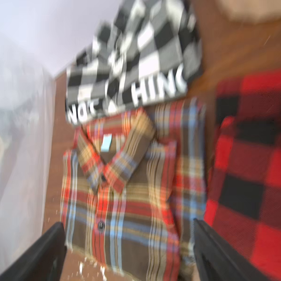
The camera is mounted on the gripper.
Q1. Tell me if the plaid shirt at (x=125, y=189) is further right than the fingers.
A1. yes

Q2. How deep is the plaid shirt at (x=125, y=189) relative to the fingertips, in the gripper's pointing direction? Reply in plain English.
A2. The gripper's remaining advance to be level with the plaid shirt at (x=125, y=189) is 14.5 centimetres.

